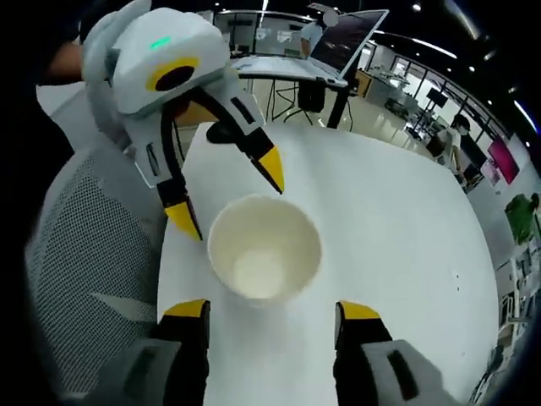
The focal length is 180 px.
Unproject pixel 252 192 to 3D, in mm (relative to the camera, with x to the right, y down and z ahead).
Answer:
(-31, -38, 282)

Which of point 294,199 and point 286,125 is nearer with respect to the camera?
point 294,199

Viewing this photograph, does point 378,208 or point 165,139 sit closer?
point 165,139

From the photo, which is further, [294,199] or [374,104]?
[374,104]

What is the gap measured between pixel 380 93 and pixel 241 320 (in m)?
4.84

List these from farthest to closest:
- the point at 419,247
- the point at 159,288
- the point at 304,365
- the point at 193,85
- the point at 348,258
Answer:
the point at 419,247
the point at 348,258
the point at 159,288
the point at 304,365
the point at 193,85

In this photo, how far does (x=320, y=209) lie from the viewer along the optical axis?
0.28 meters

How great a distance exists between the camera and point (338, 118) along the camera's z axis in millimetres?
495

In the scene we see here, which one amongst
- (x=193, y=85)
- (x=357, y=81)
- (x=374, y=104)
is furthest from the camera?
(x=374, y=104)

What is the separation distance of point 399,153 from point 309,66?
1.336 feet

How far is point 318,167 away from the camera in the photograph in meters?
0.34

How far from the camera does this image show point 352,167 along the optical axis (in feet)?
1.19

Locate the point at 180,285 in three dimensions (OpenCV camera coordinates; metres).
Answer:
(-0.114, 0.087, 0.189)

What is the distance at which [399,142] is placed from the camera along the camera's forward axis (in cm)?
223.9

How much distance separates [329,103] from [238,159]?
3.05 m

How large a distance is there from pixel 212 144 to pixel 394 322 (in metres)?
0.47

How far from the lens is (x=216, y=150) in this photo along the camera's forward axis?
0.33 metres

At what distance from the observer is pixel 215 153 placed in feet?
1.06

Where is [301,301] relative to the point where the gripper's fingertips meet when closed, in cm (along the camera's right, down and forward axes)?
(2.6, 5.1, 7.3)

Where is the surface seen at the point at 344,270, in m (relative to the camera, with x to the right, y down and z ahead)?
(0.104, 0.077, 0.229)

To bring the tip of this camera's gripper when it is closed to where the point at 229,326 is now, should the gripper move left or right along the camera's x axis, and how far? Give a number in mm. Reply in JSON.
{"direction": "left", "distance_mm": 60}

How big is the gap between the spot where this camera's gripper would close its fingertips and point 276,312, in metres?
0.09

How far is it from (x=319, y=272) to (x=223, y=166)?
0.24m

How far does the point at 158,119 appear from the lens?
0.10m

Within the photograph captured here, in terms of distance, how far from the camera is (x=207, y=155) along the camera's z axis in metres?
0.32

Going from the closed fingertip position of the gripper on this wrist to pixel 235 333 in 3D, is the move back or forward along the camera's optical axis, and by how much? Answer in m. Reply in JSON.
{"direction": "forward", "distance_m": 0.041}

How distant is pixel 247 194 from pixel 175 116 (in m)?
0.17
